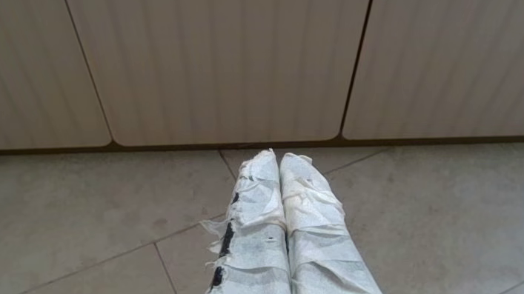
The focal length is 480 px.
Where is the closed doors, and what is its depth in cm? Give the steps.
Position in the image: (216, 30)
Opposite edges: (78, 36), (359, 36)
Apparent span = 359 − 78 = 281 px
Real span ≈ 41.9 cm
Depth = focal length × real span / apparent span = 480 × 41.9 / 281 = 71.6 cm
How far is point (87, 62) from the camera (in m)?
0.754
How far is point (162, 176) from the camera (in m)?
0.946
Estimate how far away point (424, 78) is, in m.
0.802
